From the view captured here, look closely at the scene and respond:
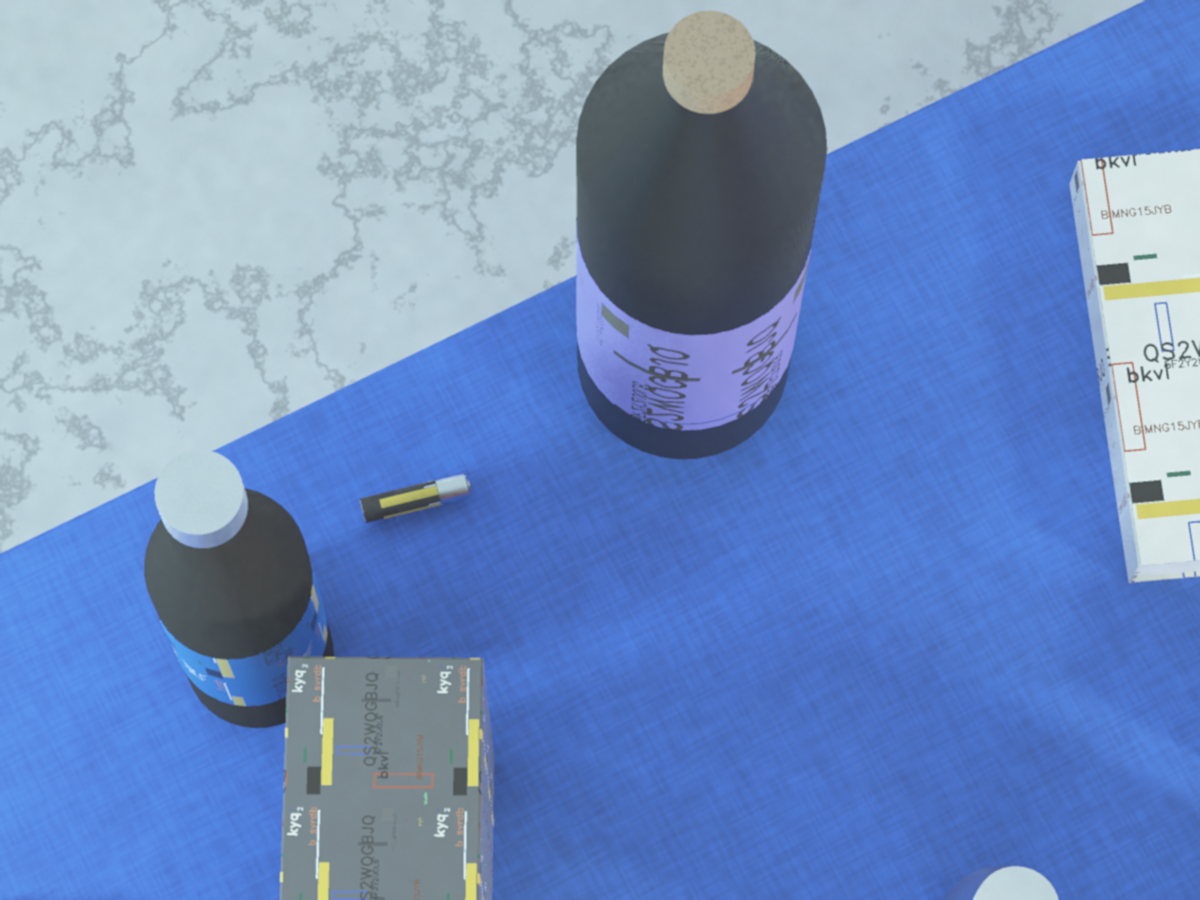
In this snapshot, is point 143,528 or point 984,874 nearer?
point 984,874

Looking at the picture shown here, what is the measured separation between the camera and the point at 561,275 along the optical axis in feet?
7.527

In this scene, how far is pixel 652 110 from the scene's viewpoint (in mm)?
1159

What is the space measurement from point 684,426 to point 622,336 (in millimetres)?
87

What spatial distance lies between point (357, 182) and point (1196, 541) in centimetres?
104.1

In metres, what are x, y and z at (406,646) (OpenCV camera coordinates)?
(-0.078, 0.079, 1.390)

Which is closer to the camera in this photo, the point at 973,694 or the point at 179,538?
the point at 179,538

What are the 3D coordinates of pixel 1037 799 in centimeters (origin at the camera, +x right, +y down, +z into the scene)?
(17.4, 13.9, 137.3)

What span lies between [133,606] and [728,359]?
10.78 inches

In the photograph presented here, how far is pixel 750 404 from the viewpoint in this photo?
53.93 inches

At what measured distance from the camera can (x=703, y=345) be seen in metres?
1.277

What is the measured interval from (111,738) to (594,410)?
0.237 m

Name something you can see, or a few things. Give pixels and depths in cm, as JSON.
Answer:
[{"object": "bottle", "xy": [693, 235], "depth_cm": 118.4}]

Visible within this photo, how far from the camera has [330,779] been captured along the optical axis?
1.206 metres

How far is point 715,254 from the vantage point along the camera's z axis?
1.190m

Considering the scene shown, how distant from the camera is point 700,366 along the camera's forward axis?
4.266 ft

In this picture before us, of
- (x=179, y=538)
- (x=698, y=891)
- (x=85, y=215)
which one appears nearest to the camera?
(x=179, y=538)

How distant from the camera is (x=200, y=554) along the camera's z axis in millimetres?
1189
